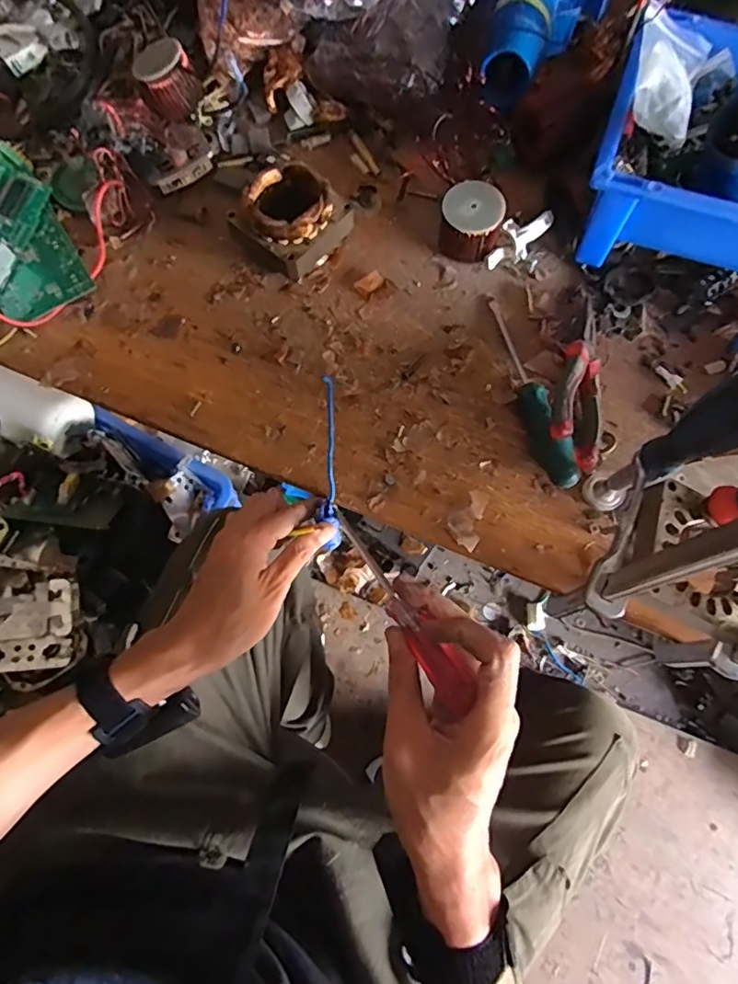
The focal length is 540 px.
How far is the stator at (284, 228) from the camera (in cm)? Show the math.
Edges: (253, 178), (330, 256)
Physical size across the view ≈ 9.5 cm
Apparent size = √((330 − 253)² + (256 − 178)²) = 110 px
Depth = focal length × physical size ÷ apparent size = 540 × 9.5 ÷ 110 = 46.6 cm
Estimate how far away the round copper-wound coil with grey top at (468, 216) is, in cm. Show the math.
Edges: (470, 179), (470, 264)
Physical size across the view ≈ 7.3 cm
Apparent size = 264 − 179 = 85 px
Depth = focal length × physical size ÷ apparent size = 540 × 7.3 ÷ 85 = 46.4 cm
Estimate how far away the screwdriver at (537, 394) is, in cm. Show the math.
Edges: (493, 299), (557, 487)
Physical size across the view ≈ 15.8 cm
Apparent size = √((557 − 493)² + (487 − 299)²) = 199 px
Depth = focal length × physical size ÷ apparent size = 540 × 15.8 ÷ 199 = 42.9 cm
